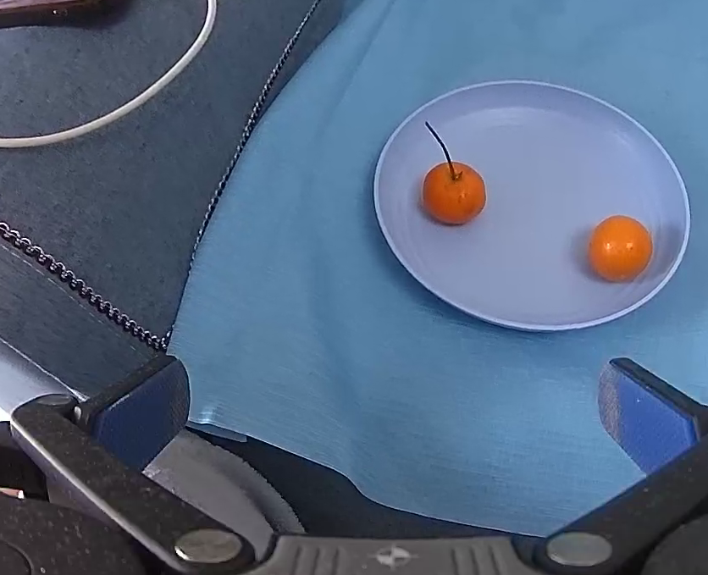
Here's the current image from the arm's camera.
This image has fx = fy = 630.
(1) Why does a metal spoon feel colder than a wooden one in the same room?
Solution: Metal conducts heat away from your hand faster than wood does.
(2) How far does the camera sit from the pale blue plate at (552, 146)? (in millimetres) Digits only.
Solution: 393
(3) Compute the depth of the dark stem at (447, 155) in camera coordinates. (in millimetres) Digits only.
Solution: 389
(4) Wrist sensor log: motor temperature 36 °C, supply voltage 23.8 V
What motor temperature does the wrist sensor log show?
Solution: 36 °C
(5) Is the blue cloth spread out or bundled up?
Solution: The blue cloth is spread out over the surface.
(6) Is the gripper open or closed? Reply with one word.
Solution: Open
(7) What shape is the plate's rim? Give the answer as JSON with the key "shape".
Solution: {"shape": "round"}
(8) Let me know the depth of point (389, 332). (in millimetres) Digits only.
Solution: 334
